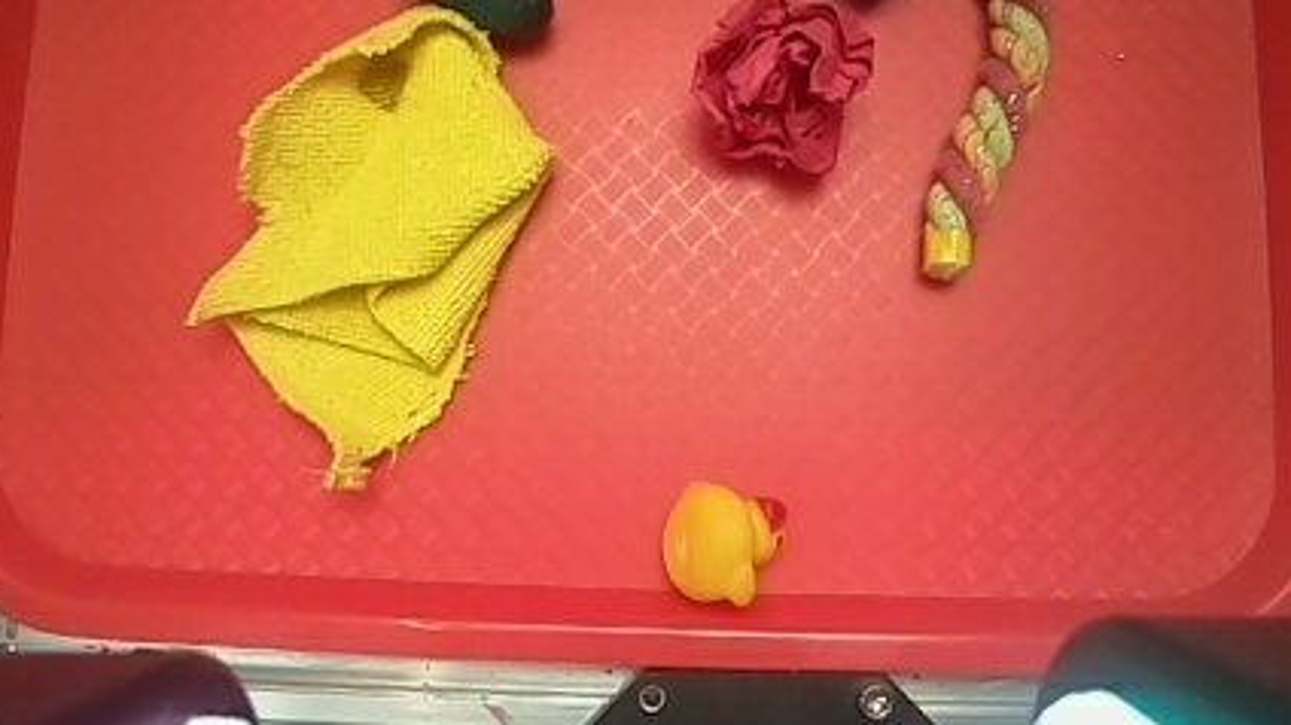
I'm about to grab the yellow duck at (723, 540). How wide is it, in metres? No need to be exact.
0.03 m
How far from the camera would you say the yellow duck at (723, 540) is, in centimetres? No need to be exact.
27 cm
